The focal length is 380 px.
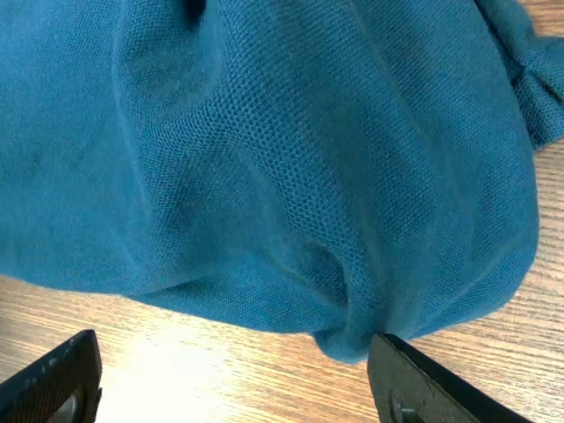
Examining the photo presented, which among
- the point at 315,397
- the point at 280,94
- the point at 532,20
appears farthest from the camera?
the point at 315,397

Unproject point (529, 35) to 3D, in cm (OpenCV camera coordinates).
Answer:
(8.6, -6.2, 14.2)

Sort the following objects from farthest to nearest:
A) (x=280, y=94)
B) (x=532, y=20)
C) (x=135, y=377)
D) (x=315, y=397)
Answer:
(x=135, y=377), (x=315, y=397), (x=532, y=20), (x=280, y=94)

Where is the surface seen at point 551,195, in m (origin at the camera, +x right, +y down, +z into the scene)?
(0.106, -0.006, 0.161)

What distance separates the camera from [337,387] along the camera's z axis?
18.8cm

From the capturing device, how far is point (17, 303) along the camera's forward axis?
0.232 m

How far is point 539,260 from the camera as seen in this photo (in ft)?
0.538

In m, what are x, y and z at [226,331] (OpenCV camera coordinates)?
(-0.030, 0.063, 0.198)

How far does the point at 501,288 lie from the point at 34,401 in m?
0.134

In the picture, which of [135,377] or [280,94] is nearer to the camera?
[280,94]

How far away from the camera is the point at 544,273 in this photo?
16.4 cm

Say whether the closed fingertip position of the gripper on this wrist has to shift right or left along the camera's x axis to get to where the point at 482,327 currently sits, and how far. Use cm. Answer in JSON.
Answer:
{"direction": "right", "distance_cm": 9.5}

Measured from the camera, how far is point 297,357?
191 mm

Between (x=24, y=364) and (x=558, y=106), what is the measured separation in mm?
313

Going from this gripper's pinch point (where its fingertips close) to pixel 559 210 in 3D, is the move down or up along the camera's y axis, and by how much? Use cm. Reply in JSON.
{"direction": "up", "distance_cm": 3.5}

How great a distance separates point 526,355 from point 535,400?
0.063 ft

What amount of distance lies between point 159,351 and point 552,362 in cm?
18.5

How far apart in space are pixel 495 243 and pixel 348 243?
0.192ft

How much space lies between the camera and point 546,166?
0.527 ft

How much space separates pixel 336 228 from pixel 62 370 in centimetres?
6.3

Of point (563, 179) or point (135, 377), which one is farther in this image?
point (135, 377)

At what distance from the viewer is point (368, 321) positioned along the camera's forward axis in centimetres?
10.0

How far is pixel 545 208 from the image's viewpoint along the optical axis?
0.531ft

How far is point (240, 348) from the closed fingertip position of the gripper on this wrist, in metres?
0.110

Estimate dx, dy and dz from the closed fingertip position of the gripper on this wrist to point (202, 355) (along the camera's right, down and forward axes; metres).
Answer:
(-0.033, 0.044, 0.109)

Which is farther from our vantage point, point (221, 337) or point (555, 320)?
point (221, 337)

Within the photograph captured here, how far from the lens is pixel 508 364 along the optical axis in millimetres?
170
